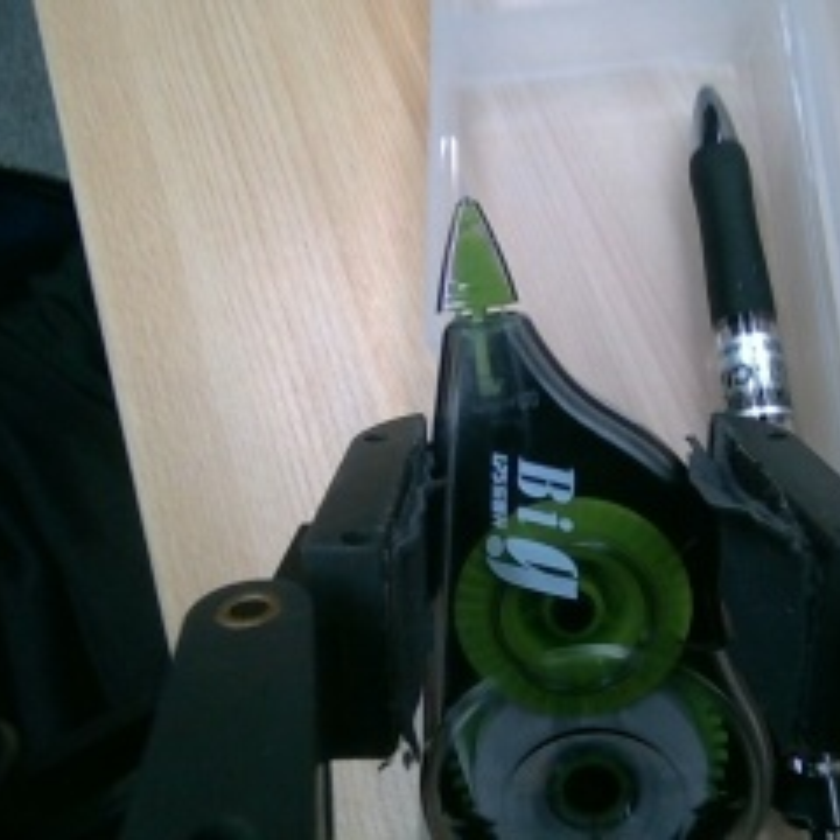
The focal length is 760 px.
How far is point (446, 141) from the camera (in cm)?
17.2
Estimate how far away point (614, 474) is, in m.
0.089
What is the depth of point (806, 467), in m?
0.083
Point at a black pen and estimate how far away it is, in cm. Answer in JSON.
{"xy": [743, 313], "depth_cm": 14.1}
